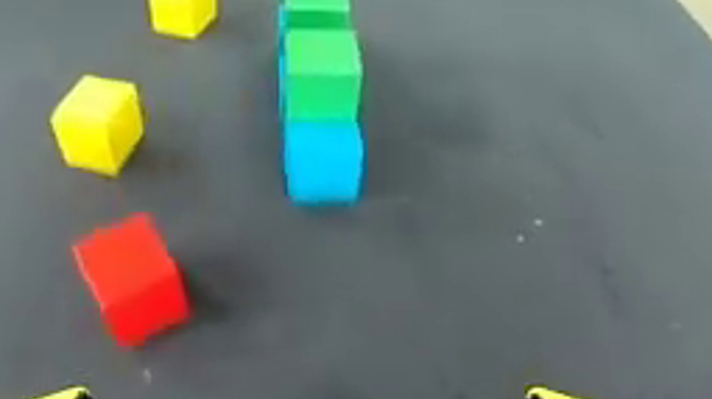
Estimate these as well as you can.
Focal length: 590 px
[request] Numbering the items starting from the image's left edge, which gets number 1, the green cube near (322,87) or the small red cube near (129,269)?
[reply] The small red cube.
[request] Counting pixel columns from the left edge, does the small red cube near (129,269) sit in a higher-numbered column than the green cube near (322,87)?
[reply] No.
